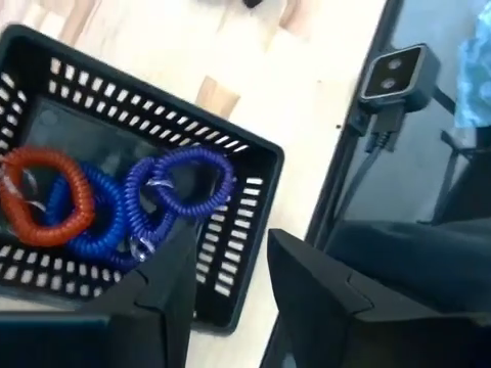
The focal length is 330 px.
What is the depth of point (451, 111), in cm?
175.7
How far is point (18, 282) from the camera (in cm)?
15.2
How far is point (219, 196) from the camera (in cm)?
21.5
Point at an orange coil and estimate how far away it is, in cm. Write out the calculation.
Position in the image: (37, 235)
Edge pixels: (19, 148), (68, 239)
Apparent span = √((68 − 19)² + (239 − 148)²) = 103 px
Real span ≈ 5.6 cm
Distance from the camera = focal length × real span ÷ apparent span = 330 × 5.6 ÷ 103 = 17.9 cm
